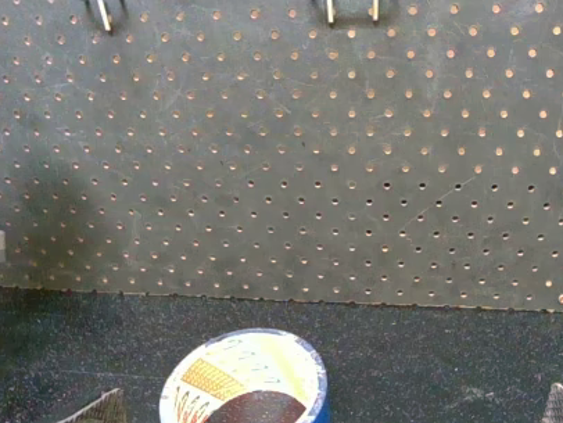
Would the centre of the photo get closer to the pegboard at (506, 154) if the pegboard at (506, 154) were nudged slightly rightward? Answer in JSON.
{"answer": "no"}
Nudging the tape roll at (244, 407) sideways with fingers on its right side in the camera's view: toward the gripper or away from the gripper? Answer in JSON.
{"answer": "away from the gripper"}
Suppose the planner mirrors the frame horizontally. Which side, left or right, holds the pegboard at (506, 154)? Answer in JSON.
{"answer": "left"}
